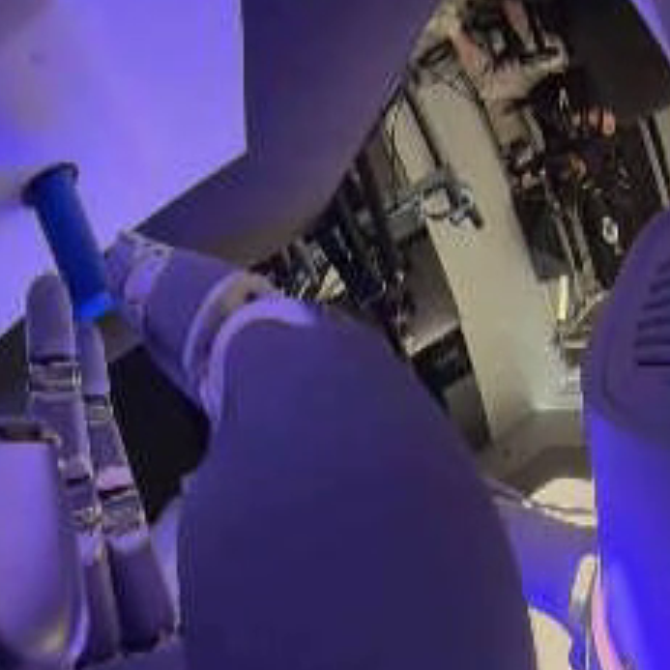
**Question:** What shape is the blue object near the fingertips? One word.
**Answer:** Cylindrical

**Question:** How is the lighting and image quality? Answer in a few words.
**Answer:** Purple-blue lighting, dim and blurry

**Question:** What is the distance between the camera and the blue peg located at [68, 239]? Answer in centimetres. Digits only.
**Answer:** 10.7

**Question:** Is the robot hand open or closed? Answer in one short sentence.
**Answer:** The hand is partly closed, with its thumb and fingers near the blue object.

